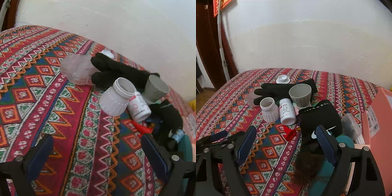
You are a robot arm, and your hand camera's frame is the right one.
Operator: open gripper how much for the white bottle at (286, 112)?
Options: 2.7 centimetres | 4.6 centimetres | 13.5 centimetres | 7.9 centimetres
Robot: 4.6 centimetres
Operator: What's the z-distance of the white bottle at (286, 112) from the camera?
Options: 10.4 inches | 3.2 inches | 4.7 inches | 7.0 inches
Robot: 10.4 inches
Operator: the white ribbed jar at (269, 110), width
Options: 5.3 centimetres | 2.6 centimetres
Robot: 5.3 centimetres
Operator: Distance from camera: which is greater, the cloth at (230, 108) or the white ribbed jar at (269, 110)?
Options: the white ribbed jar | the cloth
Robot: the cloth
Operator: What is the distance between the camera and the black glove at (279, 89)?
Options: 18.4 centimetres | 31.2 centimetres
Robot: 31.2 centimetres
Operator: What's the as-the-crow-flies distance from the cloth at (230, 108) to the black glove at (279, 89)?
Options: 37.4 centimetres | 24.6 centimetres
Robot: 24.6 centimetres
